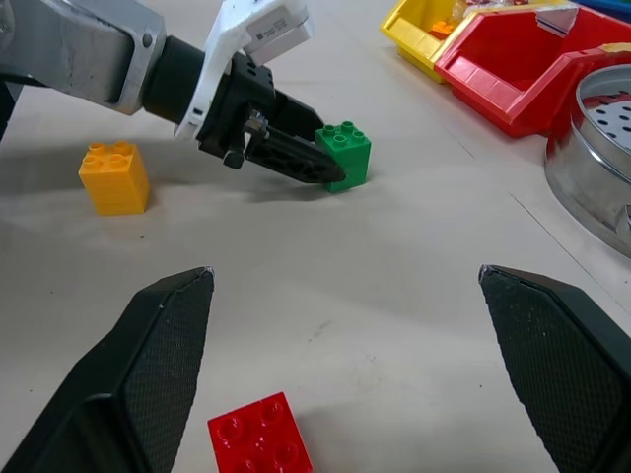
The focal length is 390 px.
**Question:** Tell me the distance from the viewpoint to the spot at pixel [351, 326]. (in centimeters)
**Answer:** 20.9 centimeters

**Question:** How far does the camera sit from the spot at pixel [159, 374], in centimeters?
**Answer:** 6.7 centimeters

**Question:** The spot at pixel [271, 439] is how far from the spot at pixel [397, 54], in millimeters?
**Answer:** 483 millimeters

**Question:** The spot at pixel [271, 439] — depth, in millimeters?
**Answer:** 129 millimeters

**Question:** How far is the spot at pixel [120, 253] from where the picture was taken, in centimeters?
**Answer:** 23.5 centimeters

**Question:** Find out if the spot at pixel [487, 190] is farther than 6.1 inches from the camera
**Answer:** Yep

